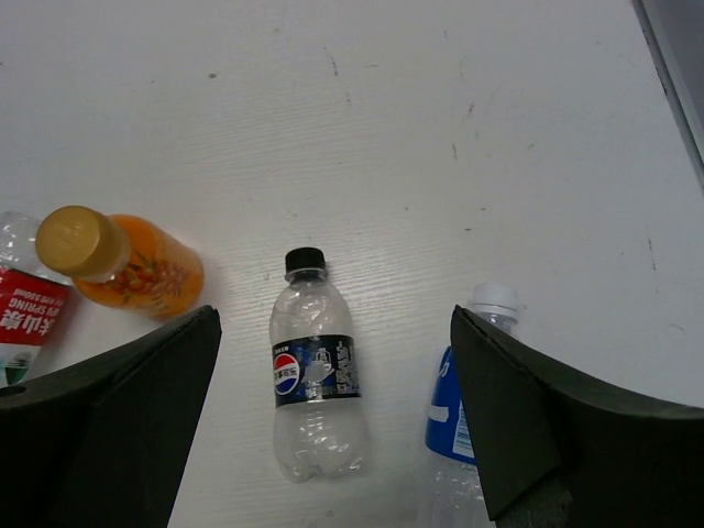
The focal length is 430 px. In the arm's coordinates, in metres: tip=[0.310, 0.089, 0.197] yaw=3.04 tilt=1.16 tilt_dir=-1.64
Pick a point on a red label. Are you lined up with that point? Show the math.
Red label: pixel (33, 301)
Going straight down, the gripper lands at: (361, 356)
Error right in the image ≈ -0.235 m
Error up in the image ≈ 0.034 m
Image right, in the arm's axes = (cos(yaw), sin(yaw)) = (cos(3.04), sin(3.04)) = (-0.995, 0.101)
Image up, in the arm's axes = (-sin(yaw), cos(yaw)) = (-0.101, -0.995)
Move = error right × image right + error up × image up = -0.235 × (-0.995, 0.101) + 0.034 × (-0.101, -0.995) = (0.230, -0.058) m
Target = tip + move = (0.310, 0.089) + (0.230, -0.058) = (0.540, 0.031) m
Distance to move = √(0.230² + (-0.058)²) = 0.237 m
Lined up (within 0.02 m)? 0.237 ≥ 0.02, so no
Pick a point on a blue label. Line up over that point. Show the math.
Blue label: pixel (314, 367)
Going straight down, the gripper lands at: (361, 356)
Error right in the image ≈ -0.027 m
Error up in the image ≈ -0.011 m
Image right, in the arm's axes = (cos(yaw), sin(yaw)) = (cos(3.04), sin(3.04)) = (-0.995, 0.101)
Image up, in the arm's axes = (-sin(yaw), cos(yaw)) = (-0.101, -0.995)
Move = error right × image right + error up × image up = -0.027 × (-0.995, 0.101) + (-0.011) × (-0.101, -0.995) = (0.028, 0.008) m
Target = tip + move = (0.310, 0.089) + (0.028, 0.008) = (0.338, 0.097) m
Distance to move = √(0.028² + 0.008²) = 0.029 m
Lined up already (within 0.02 m)? 0.029 ≥ 0.02, so no
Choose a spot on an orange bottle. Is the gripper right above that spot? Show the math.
Orange bottle: pixel (123, 263)
Going straight down, the gripper lands at: (361, 356)
Error right in the image ≈ -0.139 m
Error up in the image ≈ 0.047 m
Image right, in the arm's axes = (cos(yaw), sin(yaw)) = (cos(3.04), sin(3.04)) = (-0.995, 0.101)
Image up, in the arm's axes = (-sin(yaw), cos(yaw)) = (-0.101, -0.995)
Move = error right × image right + error up × image up = -0.139 × (-0.995, 0.101) + 0.047 × (-0.101, -0.995) = (0.134, -0.061) m
Target = tip + move = (0.310, 0.089) + (0.134, -0.061) = (0.444, 0.028) m
Distance to move = √(0.134² + (-0.061)²) = 0.147 m
Lined up (within 0.02 m)? 0.147 ≥ 0.02, so no
